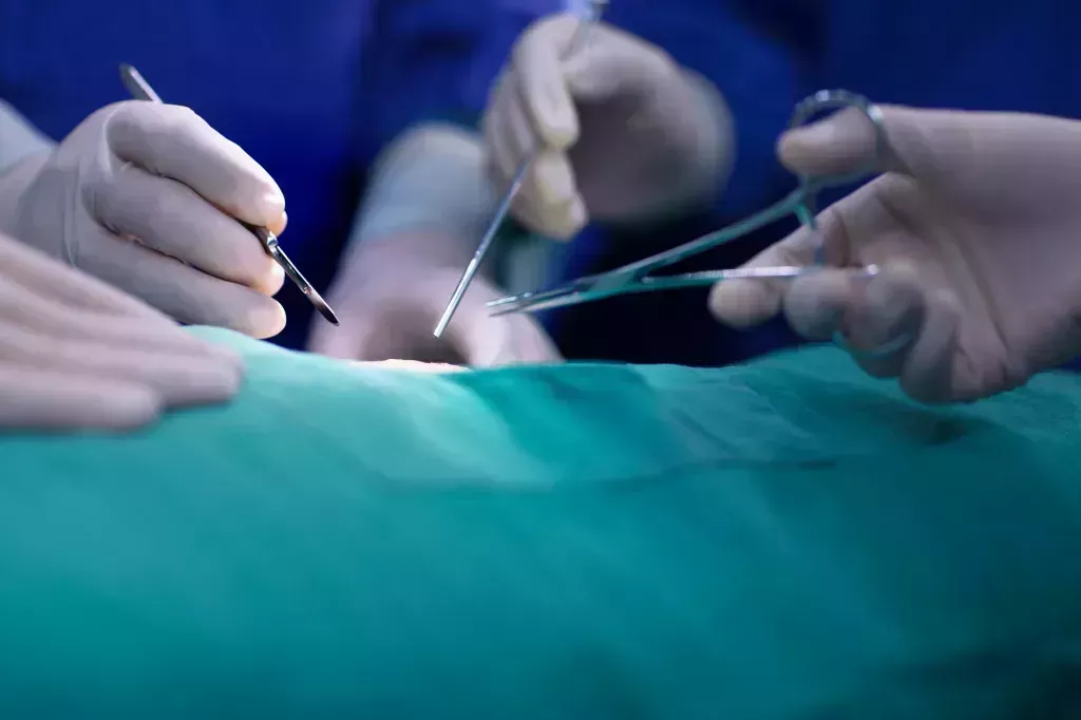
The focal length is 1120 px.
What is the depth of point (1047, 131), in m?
0.35
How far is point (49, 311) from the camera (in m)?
0.33
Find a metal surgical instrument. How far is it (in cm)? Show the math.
Position in the image: (715, 239)
Endpoints: (494, 314), (887, 138)
Apparent size = sqrt((887 - 494)**2 + (314 - 138)**2) = 431 px
Real size ~ 16.0 cm
Depth = focal length * real size / apparent size = 1120 * 16.0 / 431 = 41.6 cm
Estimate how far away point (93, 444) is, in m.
0.30
